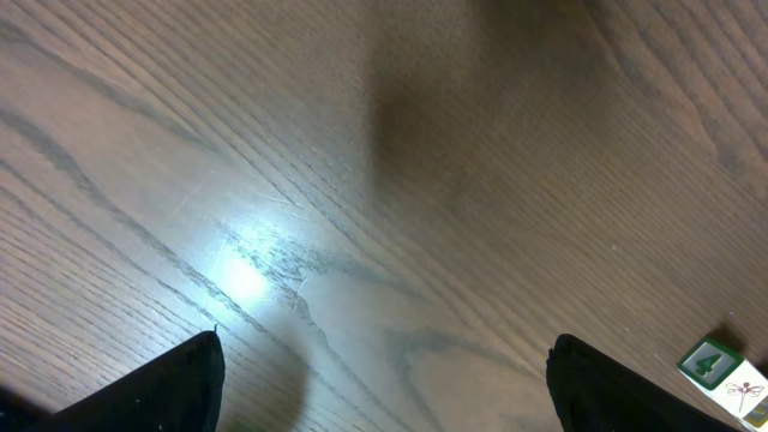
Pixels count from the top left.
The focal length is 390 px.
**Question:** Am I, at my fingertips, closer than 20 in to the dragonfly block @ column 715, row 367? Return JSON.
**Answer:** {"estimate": true}

